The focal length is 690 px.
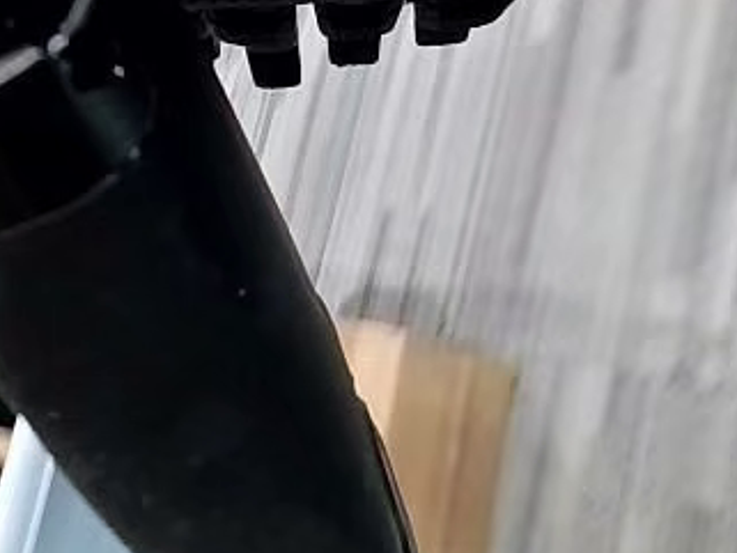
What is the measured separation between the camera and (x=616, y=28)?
84.6 cm

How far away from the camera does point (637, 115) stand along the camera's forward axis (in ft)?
2.616

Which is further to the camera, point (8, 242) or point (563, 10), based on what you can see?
point (563, 10)

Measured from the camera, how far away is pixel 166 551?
7.6 cm

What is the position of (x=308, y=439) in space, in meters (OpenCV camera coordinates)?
(-0.007, 0.017, 0.075)

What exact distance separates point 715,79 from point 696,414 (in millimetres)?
339

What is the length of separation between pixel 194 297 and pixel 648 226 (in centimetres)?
75.3

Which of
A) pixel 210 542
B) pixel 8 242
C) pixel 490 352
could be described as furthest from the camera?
pixel 490 352

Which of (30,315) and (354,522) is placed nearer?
(30,315)

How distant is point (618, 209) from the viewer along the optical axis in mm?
779

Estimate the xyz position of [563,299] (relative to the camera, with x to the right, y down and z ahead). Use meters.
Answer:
(0.212, 0.024, 0.794)

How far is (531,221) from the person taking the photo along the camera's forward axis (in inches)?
33.69

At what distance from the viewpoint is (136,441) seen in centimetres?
6.7

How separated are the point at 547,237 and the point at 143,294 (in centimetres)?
80.8

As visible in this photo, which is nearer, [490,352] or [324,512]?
[324,512]

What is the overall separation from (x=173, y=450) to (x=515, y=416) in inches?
29.71

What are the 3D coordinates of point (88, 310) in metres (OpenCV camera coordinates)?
(-0.025, 0.003, 0.058)

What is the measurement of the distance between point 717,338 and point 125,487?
689mm

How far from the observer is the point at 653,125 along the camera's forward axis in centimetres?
78.1

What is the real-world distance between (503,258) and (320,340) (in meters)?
0.811

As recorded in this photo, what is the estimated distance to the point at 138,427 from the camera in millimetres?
66

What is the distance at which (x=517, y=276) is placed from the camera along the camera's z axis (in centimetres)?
84.6

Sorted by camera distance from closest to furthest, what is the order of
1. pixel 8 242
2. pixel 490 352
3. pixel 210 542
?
pixel 8 242
pixel 210 542
pixel 490 352
